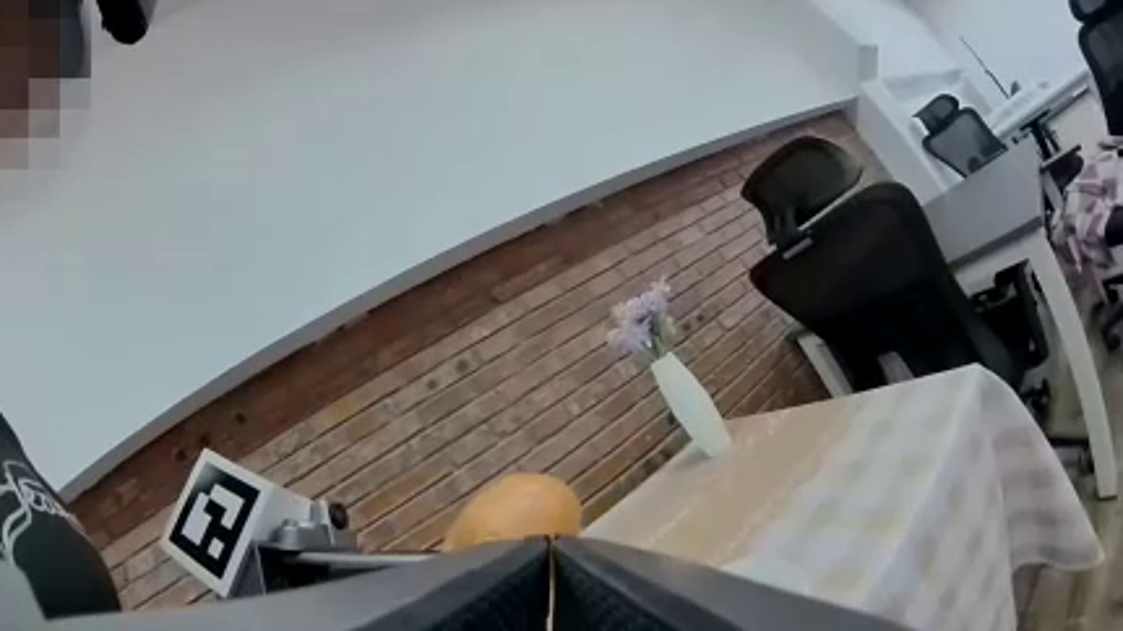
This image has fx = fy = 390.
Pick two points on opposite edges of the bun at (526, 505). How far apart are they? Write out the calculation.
Physical size ~ 6.4 cm
Endpoints: (461, 513), (577, 499)
Apparent size = sqrt((577 - 461)**2 + (513 - 499)**2) = 117 px
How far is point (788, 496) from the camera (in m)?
0.419
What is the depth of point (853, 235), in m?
0.719
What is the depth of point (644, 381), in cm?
104.8
